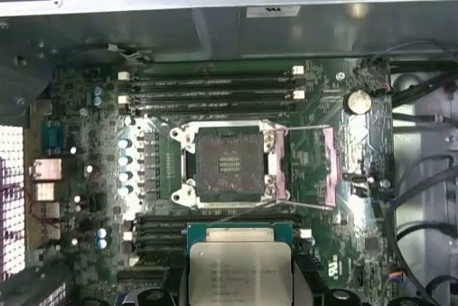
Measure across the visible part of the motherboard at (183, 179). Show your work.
True span ≈ 28.7 cm
Opposite edges: (55, 178), (393, 182)
Apparent span = √((393 - 55)² + (182 - 178)²) = 338 px
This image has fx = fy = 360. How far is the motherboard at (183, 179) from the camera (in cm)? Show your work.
Depth = focal length × true span / apparent span = 360 × 28.7 / 338 = 30.6 cm
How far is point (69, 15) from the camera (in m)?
0.177
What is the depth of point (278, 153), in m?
0.306
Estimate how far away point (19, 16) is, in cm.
17.4
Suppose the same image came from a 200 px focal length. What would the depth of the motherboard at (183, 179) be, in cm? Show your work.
Depth = focal length × true span / apparent span = 200 × 28.7 / 338 = 17.0 cm
